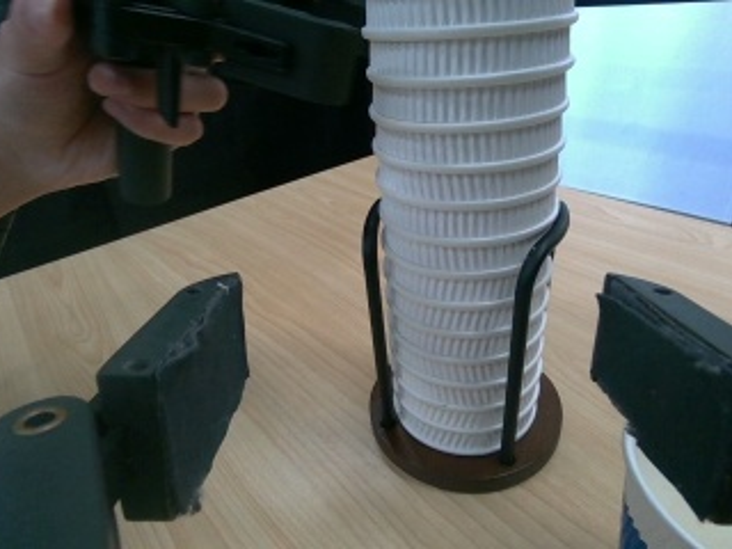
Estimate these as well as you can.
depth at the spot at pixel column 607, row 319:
9.0 cm.
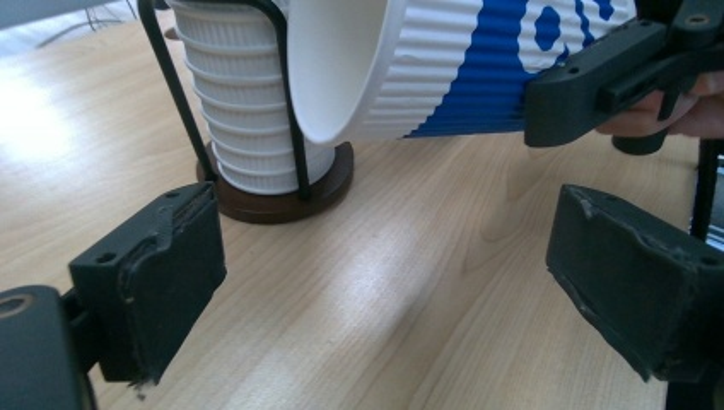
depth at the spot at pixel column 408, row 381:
16.8 cm.
